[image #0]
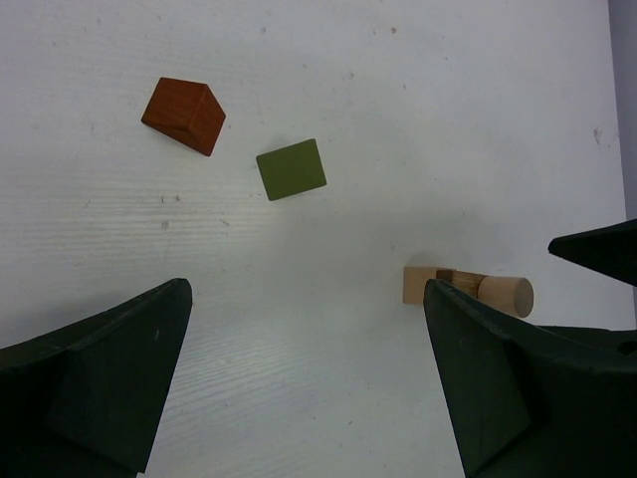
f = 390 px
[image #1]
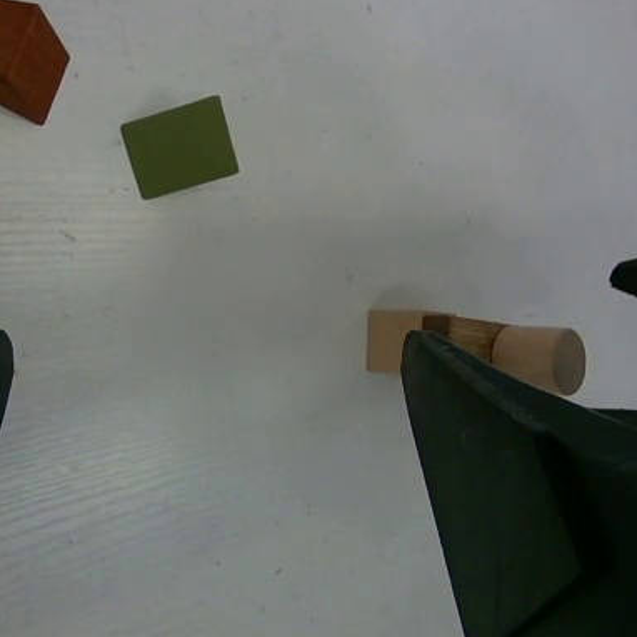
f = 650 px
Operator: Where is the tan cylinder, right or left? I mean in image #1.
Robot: right
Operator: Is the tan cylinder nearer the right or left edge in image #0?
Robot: right
